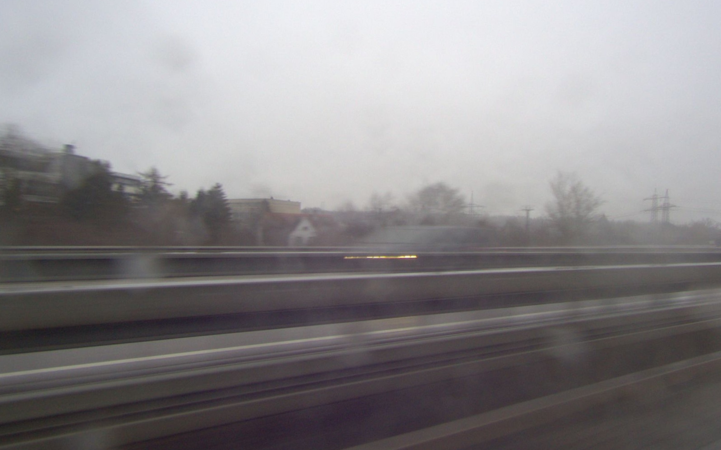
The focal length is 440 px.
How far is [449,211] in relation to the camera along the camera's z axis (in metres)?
47.9

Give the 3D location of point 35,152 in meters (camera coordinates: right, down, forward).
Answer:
(-23.62, -5.10, 32.21)

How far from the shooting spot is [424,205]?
49.6 meters

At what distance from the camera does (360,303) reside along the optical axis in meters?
3.01

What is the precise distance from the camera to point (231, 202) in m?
19.7

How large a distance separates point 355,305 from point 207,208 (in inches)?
3016

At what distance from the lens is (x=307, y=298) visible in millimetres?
2830

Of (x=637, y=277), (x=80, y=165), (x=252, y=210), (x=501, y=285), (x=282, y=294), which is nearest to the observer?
(x=282, y=294)

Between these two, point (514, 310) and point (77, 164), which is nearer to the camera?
point (514, 310)

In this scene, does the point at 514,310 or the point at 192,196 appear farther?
the point at 192,196

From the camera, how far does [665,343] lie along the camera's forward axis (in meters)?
5.61

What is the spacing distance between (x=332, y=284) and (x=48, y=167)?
3826 cm

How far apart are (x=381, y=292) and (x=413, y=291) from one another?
0.27m

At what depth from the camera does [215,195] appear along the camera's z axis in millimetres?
79804

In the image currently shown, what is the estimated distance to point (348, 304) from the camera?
2.97 meters

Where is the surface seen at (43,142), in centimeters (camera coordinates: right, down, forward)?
(-2361, -591, 3306)

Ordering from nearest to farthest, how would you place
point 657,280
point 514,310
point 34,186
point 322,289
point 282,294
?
1. point 282,294
2. point 322,289
3. point 514,310
4. point 657,280
5. point 34,186

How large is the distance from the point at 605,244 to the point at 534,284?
3309 mm

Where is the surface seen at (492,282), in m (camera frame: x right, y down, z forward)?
(1.09, 0.46, 3.68)

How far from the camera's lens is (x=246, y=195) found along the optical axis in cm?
2032

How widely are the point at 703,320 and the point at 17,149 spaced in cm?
3774

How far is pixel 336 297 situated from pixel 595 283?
2982 millimetres

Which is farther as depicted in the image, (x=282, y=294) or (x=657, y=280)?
(x=657, y=280)
